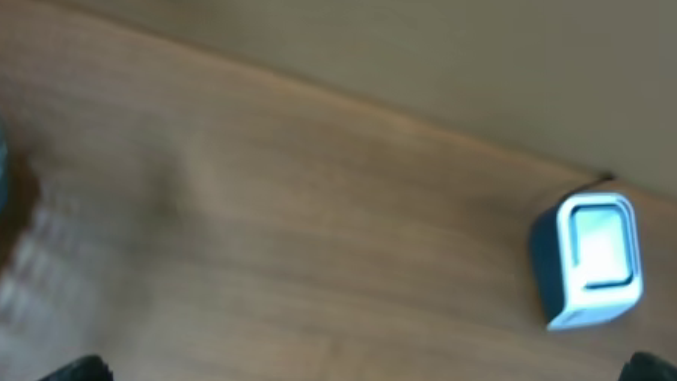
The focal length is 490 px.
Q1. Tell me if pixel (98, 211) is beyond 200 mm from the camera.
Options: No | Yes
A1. Yes

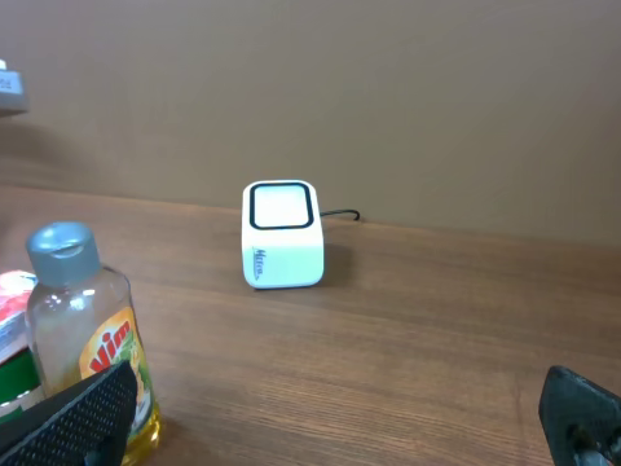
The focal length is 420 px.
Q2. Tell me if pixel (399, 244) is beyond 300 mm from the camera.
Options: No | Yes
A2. Yes

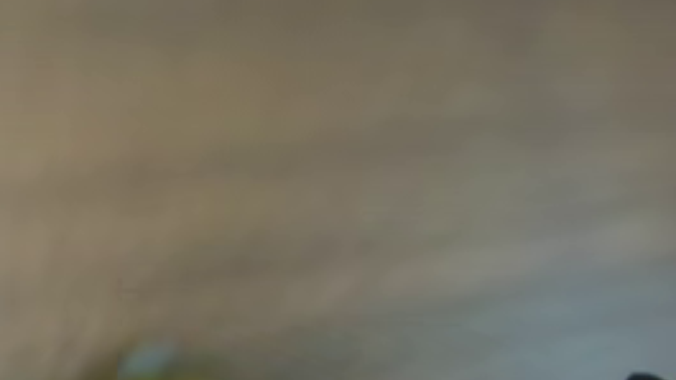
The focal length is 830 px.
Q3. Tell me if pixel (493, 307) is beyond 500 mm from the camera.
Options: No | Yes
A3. No

